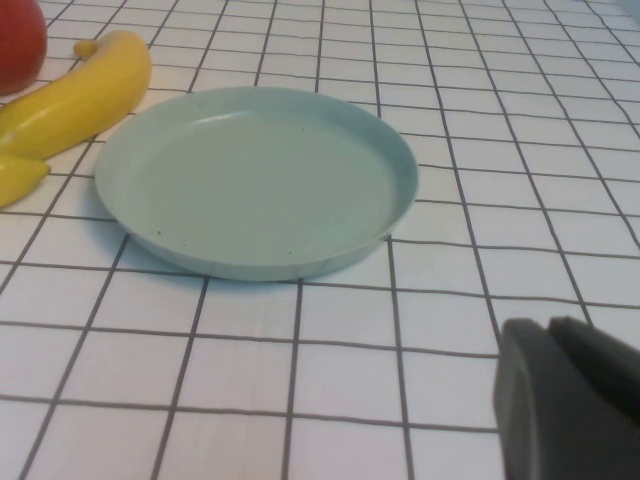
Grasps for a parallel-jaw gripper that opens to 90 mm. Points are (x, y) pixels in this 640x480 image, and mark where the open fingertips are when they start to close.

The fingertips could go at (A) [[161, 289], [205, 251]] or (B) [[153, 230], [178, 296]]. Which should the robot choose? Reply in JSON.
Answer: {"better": "A", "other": "off_balance"}

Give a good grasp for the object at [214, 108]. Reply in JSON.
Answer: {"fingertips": [[361, 217], [426, 243]]}

